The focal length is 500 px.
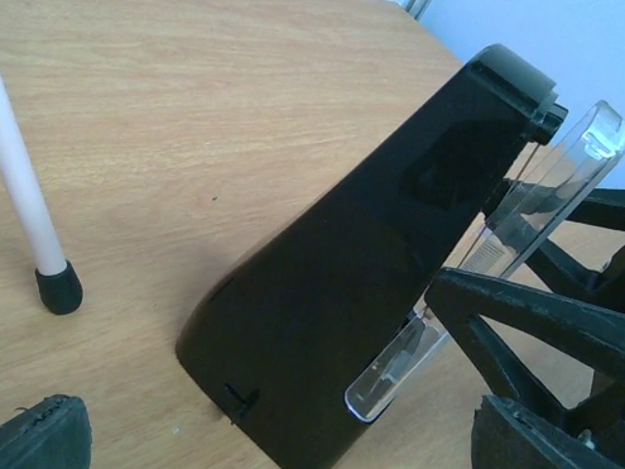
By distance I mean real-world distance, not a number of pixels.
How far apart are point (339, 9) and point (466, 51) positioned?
0.24 m

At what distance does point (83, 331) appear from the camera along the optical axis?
0.806ft

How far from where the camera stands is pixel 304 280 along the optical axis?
0.634 ft

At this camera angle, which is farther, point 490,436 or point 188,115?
point 188,115

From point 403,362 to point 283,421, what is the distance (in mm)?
73

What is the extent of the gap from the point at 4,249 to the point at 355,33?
0.56 metres

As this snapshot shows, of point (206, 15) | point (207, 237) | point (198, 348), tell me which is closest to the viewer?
point (198, 348)

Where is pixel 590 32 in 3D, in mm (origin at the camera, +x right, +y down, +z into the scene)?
(370, -270, 691)

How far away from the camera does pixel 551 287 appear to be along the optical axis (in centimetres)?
21.7

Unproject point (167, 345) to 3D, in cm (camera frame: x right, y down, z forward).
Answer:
(-7.9, 6.0, 26.2)

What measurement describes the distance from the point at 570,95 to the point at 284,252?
675mm

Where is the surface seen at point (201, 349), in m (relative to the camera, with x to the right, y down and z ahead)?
(-0.055, 0.056, 0.238)

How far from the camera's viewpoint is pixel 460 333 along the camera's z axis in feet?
0.54

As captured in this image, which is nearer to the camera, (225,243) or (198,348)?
(198,348)

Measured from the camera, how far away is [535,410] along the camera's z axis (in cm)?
16.0

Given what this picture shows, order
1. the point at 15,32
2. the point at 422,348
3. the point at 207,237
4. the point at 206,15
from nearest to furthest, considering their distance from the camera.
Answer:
the point at 422,348, the point at 207,237, the point at 15,32, the point at 206,15

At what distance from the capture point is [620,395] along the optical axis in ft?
0.47

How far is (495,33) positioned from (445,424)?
0.67 metres

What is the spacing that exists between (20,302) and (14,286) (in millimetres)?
11

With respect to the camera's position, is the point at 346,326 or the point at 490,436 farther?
the point at 346,326

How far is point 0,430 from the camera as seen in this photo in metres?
0.07

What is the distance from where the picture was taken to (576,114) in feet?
2.35

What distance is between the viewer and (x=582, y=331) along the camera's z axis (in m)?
0.14
